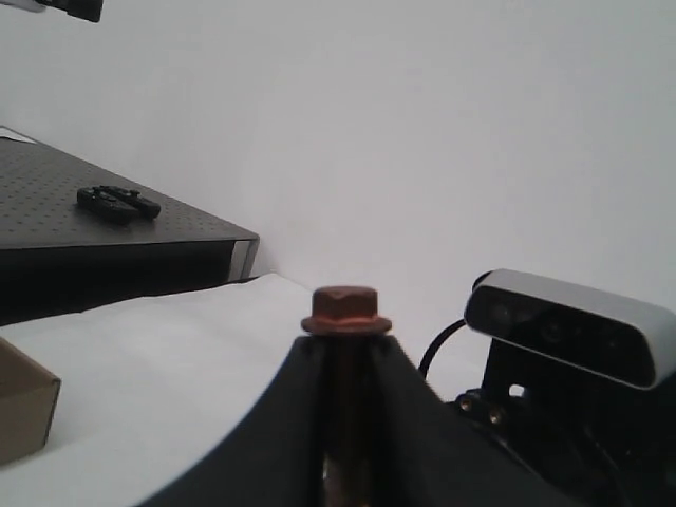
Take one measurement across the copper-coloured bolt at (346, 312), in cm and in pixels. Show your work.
Actual size ≈ 1.0 cm
Edges: (346, 286), (346, 334)
Size in pixels = 334 − 286 = 48 px
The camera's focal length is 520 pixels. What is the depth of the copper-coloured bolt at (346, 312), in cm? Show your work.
Depth = focal length × actual size / size in pixels = 520 × 1.0 / 48 = 10.8 cm
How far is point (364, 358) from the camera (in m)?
0.108
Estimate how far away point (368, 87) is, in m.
0.801
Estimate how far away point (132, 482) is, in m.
0.336
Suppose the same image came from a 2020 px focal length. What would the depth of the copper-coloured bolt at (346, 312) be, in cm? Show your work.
Depth = focal length × actual size / size in pixels = 2020 × 1.0 / 48 = 42.1 cm
